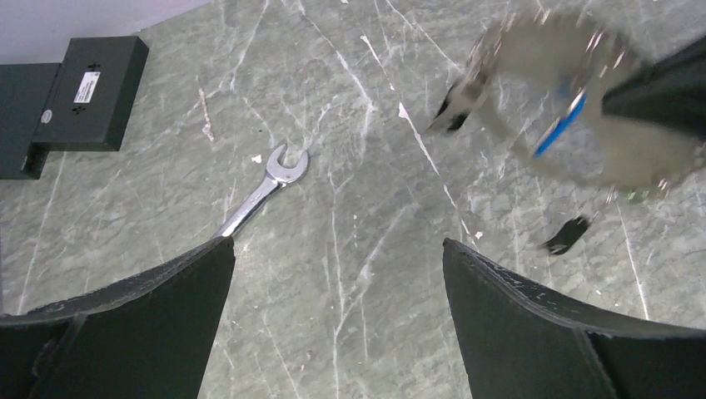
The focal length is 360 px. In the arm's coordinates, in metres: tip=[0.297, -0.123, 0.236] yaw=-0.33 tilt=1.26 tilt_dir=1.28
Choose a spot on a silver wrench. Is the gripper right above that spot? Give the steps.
Silver wrench: at (262, 191)
Spot straight below the gripper: (368, 300)
Gap right in the image ≈ -0.117 m
Gap up in the image ≈ 0.116 m
Image right, in the arm's axes = (cos(yaw), sin(yaw)) = (cos(-0.33), sin(-0.33)) = (0.946, -0.324)
Image up, in the arm's axes = (-sin(yaw), cos(yaw)) = (0.324, 0.946)
Move = gap right × image right + gap up × image up = -0.117 × (0.946, -0.324) + 0.116 × (0.324, 0.946) = (-0.073, 0.148) m
Target = tip + move = (0.297, -0.123) + (-0.073, 0.148) = (0.224, 0.025) m
Length of the move = √((-0.073)² + 0.148²) = 0.165 m
Lined up (within 0.02 m)? 0.165 ≥ 0.02, so no
